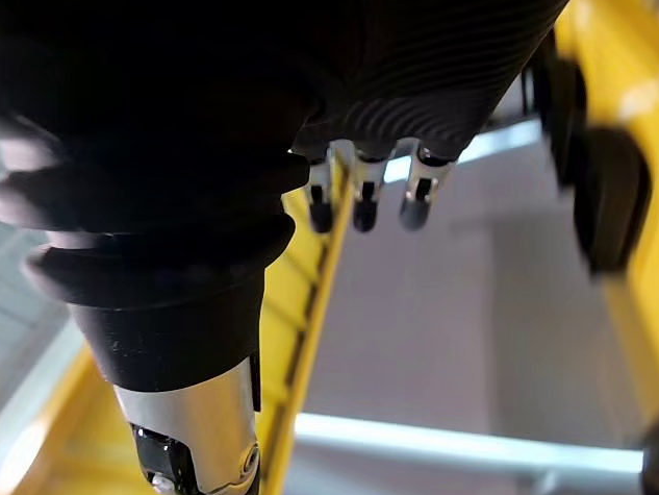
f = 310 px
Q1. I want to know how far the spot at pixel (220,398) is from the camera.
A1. roughly 7.3 cm

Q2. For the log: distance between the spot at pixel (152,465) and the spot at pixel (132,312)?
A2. roughly 4.5 cm

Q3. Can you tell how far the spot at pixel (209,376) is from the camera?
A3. roughly 7.0 cm

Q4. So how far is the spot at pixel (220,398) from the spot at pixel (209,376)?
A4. roughly 0.8 cm

